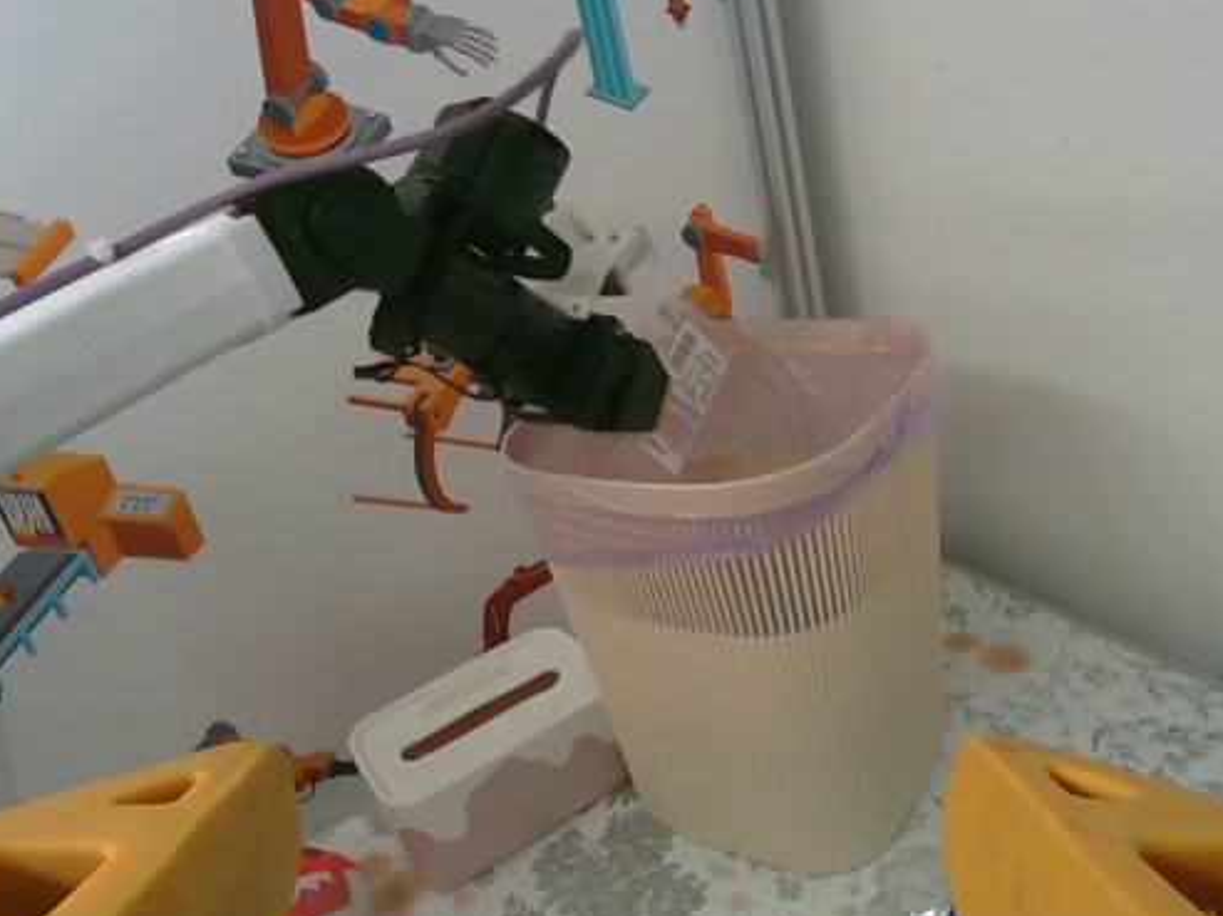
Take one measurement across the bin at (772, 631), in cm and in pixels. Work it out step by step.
Real span ~ 24.1 cm
Edge pixels: (560, 600), (942, 584)
Span in pixels = sqrt((942 - 560)**2 + (600 - 584)**2) = 382 px
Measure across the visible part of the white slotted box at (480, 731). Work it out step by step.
Real span ~ 14.2 cm
Edge pixels: (449, 674), (538, 837)
Span in pixels = sqrt((538 - 449)**2 + (837 - 674)**2) = 186 px
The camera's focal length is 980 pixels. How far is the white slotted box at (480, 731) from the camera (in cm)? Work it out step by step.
Distance from the camera = focal length * real span / span in pixels = 980 * 14.2 / 186 = 74.8 cm
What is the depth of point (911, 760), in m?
0.631
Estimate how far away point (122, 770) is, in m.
0.767
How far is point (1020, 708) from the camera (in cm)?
72.6
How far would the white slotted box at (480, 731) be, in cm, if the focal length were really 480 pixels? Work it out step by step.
Distance from the camera = focal length * real span / span in pixels = 480 * 14.2 / 186 = 36.6 cm
